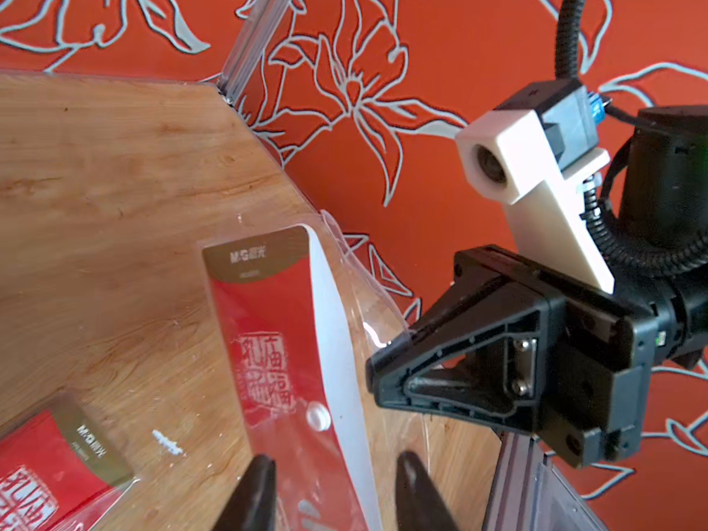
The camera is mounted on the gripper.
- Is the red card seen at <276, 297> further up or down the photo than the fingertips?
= up
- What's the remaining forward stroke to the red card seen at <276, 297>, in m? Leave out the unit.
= 0.083
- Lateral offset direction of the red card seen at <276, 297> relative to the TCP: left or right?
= left
